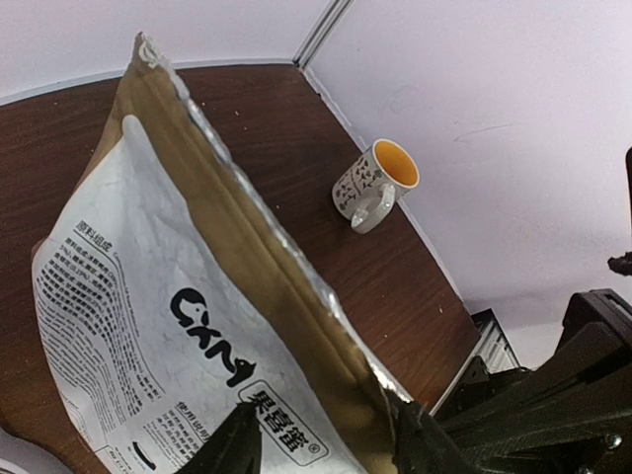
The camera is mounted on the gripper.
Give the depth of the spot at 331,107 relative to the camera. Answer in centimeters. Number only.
67.5
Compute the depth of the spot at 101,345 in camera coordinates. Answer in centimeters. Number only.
14.0
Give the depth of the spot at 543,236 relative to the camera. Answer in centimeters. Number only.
51.0
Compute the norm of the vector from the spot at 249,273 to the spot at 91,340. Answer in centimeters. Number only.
11.5
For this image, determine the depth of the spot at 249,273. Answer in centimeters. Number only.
9.9
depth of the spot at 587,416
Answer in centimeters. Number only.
7.0
